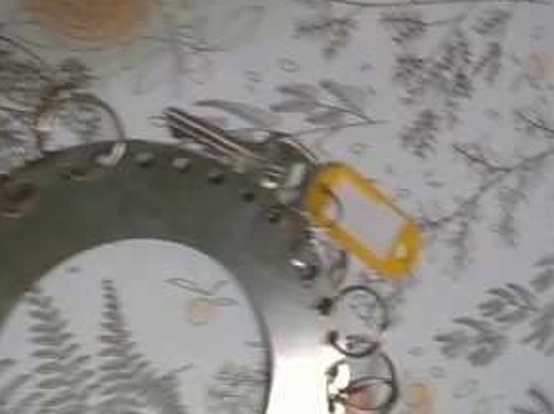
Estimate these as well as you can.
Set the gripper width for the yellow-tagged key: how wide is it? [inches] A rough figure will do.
1
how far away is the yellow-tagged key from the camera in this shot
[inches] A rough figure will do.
10
